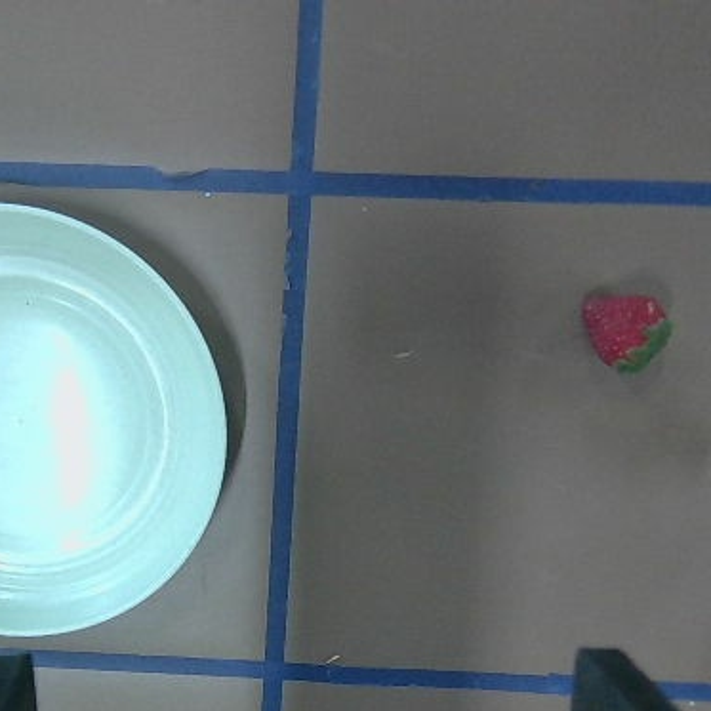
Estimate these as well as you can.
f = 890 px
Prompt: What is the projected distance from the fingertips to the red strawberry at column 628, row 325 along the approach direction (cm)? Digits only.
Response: 22.7

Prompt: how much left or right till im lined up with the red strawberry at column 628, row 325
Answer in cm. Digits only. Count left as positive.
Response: -14.4

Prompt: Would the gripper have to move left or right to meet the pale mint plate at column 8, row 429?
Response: left

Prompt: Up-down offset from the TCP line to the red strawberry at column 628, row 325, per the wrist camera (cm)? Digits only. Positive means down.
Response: -4.7

